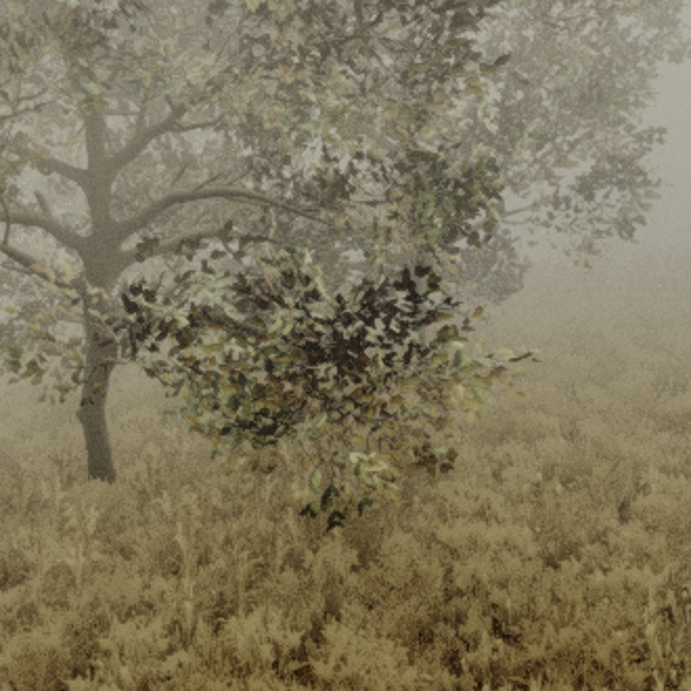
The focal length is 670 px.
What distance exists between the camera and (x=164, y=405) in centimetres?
1166

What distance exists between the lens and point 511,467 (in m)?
8.47

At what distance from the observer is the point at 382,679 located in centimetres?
428

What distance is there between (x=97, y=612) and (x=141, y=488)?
3.13 m

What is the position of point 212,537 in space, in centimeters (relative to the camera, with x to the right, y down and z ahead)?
(-136, 188, 671)

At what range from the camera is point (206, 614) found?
565 cm

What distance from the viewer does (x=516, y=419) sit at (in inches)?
385

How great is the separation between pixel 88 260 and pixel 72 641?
4.54 meters

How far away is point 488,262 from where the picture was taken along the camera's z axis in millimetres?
15216

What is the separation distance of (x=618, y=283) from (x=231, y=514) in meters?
27.6

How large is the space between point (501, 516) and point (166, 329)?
3.98m

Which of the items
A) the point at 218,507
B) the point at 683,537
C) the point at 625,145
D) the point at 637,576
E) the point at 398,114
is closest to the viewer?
the point at 637,576

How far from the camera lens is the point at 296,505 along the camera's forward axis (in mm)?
6675

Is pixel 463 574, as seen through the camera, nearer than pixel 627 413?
Yes

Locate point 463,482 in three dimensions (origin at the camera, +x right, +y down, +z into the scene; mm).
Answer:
(1354, 1603, 8372)

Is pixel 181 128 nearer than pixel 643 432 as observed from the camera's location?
Yes

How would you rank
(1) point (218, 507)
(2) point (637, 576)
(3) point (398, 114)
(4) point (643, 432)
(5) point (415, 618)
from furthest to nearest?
(4) point (643, 432)
(1) point (218, 507)
(3) point (398, 114)
(2) point (637, 576)
(5) point (415, 618)

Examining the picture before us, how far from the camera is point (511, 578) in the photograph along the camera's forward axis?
5928 millimetres

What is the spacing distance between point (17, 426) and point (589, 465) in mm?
8501

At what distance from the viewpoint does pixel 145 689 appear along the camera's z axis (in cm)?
491

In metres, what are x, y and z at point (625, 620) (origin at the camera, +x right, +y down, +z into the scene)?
(1.91, 1.90, 5.12)

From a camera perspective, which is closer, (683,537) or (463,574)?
(463,574)

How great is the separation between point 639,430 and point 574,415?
1.24 meters
